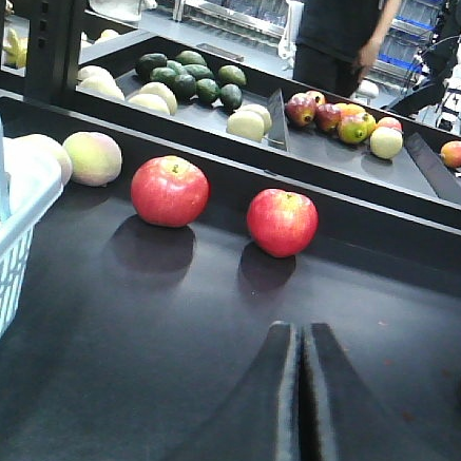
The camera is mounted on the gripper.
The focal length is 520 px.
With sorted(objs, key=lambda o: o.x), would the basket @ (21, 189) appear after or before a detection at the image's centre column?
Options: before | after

before

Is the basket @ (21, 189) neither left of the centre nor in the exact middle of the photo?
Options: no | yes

no

